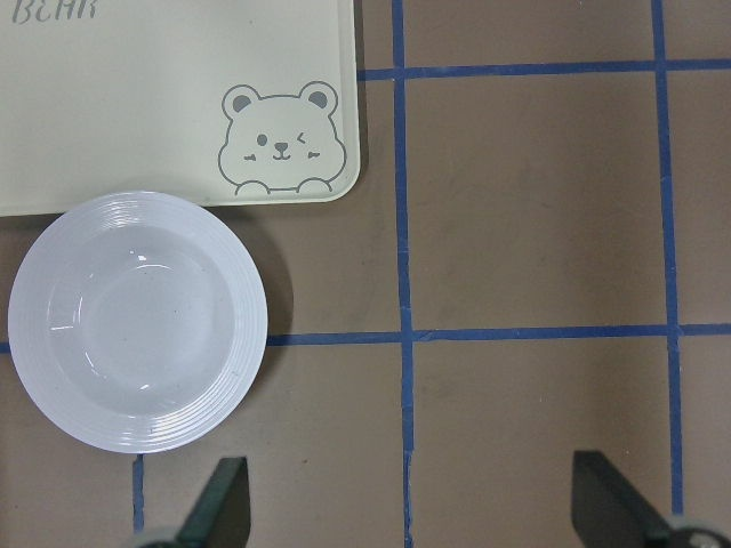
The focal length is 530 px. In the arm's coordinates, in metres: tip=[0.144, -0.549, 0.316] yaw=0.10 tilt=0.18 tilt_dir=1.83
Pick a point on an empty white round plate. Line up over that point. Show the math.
Empty white round plate: pixel (40, 332)
Going straight down, the gripper lands at: (393, 366)
Gap right in the image ≈ -0.304 m
Gap up in the image ≈ 0.038 m
Image right, in the arm's axes = (cos(yaw), sin(yaw)) = (cos(0.10), sin(0.10)) = (0.995, 0.100)
Image up, in the arm's axes = (-sin(yaw), cos(yaw)) = (-0.100, 0.995)
Move = gap right × image right + gap up × image up = -0.304 × (0.995, 0.100) + 0.038 × (-0.100, 0.995) = (-0.306, 0.007) m
Goal = tip + move = (0.144, -0.549) + (-0.306, 0.007) = (-0.162, -0.542) m
Length of the move = √((-0.306)² + 0.007²) = 0.306 m
Already lined up (within 0.02 m)? 0.306 ≥ 0.02, so no
